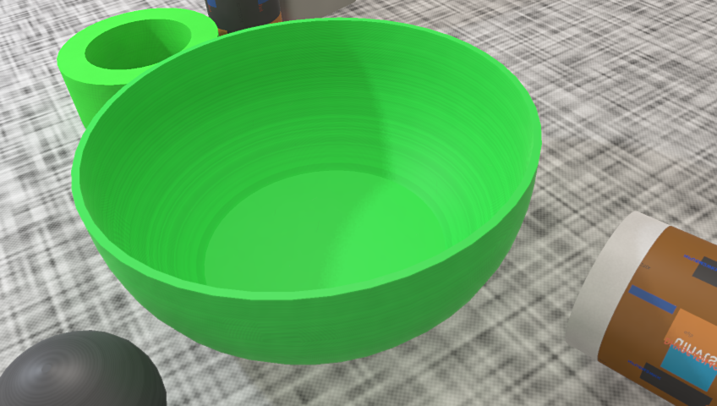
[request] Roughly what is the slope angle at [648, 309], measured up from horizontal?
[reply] 48°.
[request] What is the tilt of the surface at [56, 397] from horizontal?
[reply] 23°.
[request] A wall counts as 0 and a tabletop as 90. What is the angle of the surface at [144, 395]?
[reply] 27°.
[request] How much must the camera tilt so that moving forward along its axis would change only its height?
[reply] 48°.
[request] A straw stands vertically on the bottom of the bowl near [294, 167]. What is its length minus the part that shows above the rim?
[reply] 8.4 centimetres.
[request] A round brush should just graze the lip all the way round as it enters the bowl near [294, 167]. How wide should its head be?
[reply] 20.5 centimetres.
